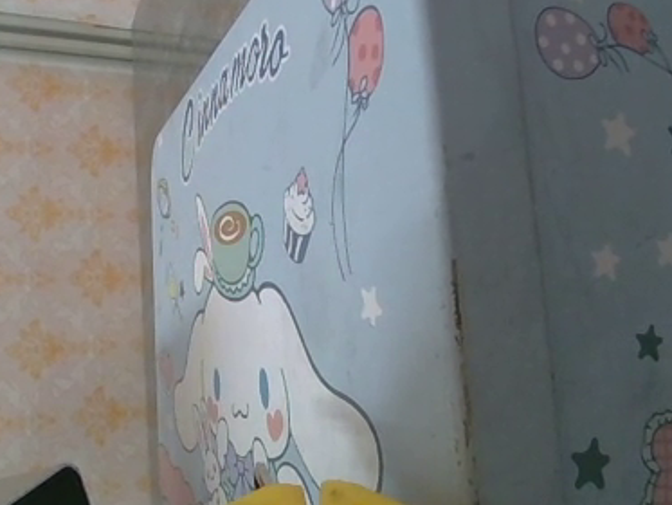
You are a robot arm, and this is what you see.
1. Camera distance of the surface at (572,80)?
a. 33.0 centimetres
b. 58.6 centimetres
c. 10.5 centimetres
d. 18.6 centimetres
c. 10.5 centimetres
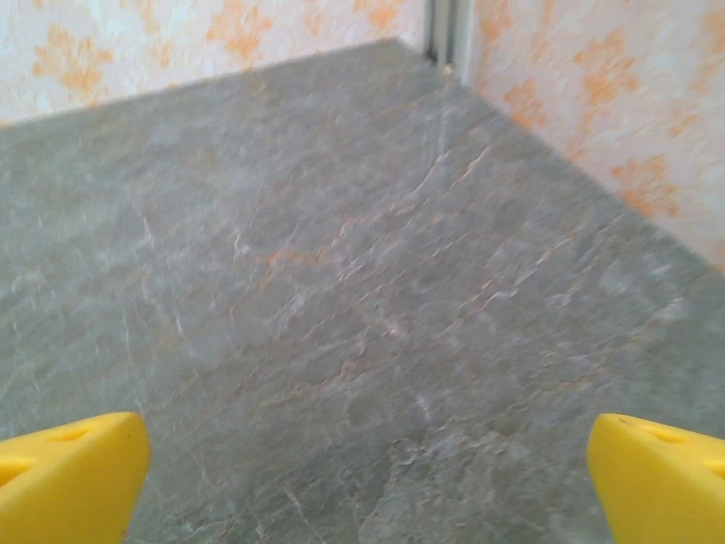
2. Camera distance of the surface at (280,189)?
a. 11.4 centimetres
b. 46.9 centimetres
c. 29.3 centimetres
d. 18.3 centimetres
c. 29.3 centimetres
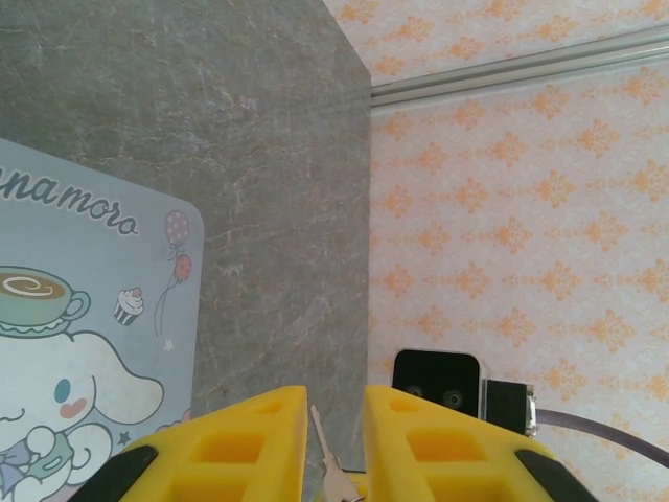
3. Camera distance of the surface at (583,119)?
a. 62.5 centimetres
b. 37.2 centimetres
a. 62.5 centimetres
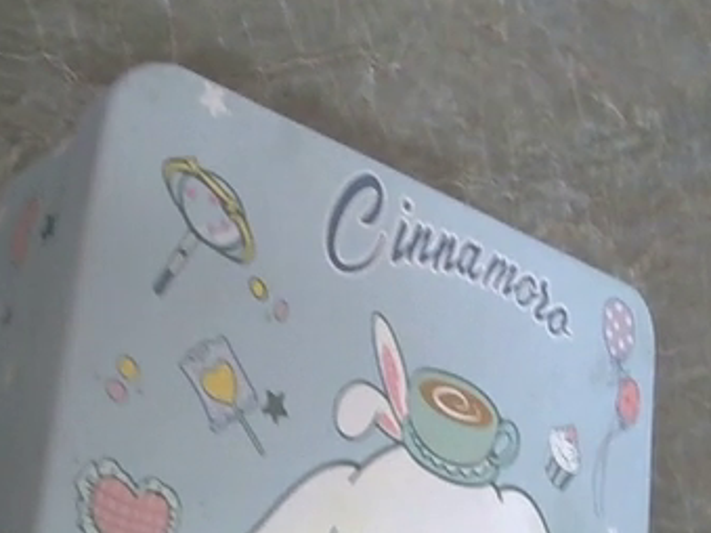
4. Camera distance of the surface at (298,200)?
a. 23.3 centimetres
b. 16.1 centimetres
b. 16.1 centimetres
